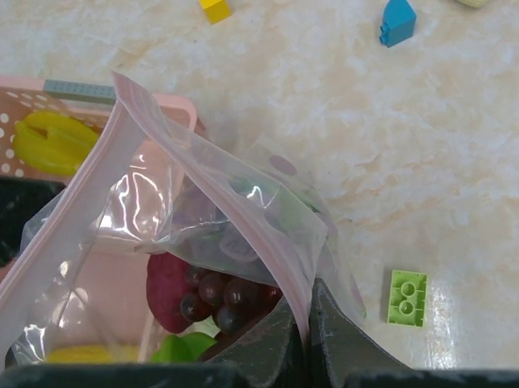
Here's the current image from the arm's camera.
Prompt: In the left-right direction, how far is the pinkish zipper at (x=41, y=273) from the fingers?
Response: Maybe 0.084m left.

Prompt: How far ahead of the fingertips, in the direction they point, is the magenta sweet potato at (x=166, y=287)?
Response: I'd say 0.063m.

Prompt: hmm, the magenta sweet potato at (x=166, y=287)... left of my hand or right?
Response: Hmm, left.

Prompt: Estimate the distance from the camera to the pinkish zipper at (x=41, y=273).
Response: Depth: 0.128m.

